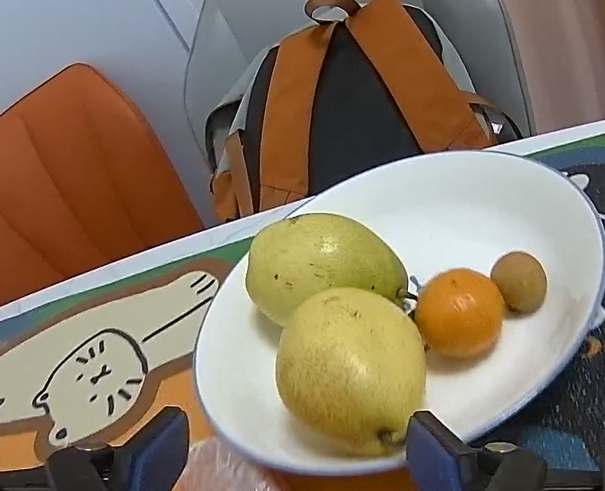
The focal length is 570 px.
**Question:** Which has the larger depth value, the surface at (423, 465) or the surface at (116, 101)? Tell me briefly.
**Answer:** The surface at (116, 101) sits farther back.

**Question:** Under 40 centimetres from the camera, the surface at (253, 29)? True or false?
**Answer:** false

**Question:** The surface at (376, 277) from the surface at (234, 146), distance, in centimetres? Tell me briefly.
**Answer:** Roughly 46.7 centimetres.

**Question:** Is the surface at (234, 146) nearer than 40 centimetres to the camera or not? True or false?
**Answer:** false

**Question:** Estimate the camera's range to the surface at (376, 277). Report lengths in centimetres. Tell me briefly.
**Answer:** Depth: 26.7 centimetres.

**Question:** Any idea how far the surface at (45, 115) is from the surface at (253, 29), in centimetres? Tell me briefly.
**Answer:** Straight line: 49.0 centimetres.

